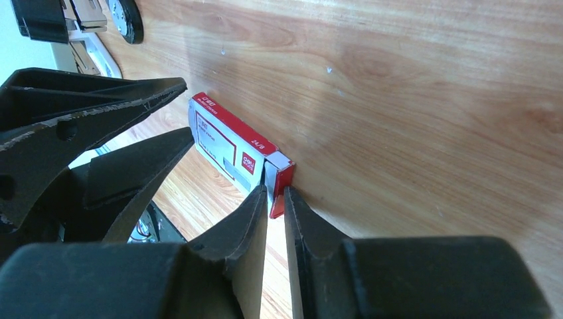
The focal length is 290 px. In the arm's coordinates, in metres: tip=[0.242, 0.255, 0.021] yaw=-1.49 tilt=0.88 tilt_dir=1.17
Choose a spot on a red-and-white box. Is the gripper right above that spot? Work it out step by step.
Red-and-white box: at (249, 159)
Where the gripper would land: (281, 184)
Gap right in the image ≈ -0.011 m
Gap up in the image ≈ 0.016 m
Image right, in the arm's axes = (cos(yaw), sin(yaw)) = (cos(-1.49), sin(-1.49)) = (0.081, -0.997)
Image up, in the arm's axes = (-sin(yaw), cos(yaw)) = (0.997, 0.081)
Move = gap right · image right + gap up · image up = -0.011 · (0.081, -0.997) + 0.016 · (0.997, 0.081) = (0.015, 0.012) m
Target = tip + move = (0.242, 0.255) + (0.015, 0.012) = (0.257, 0.267) m
Length of the move = √(0.015² + 0.012²) = 0.019 m
Lined up (within 0.02 m)? 0.019 < 0.02, so yes
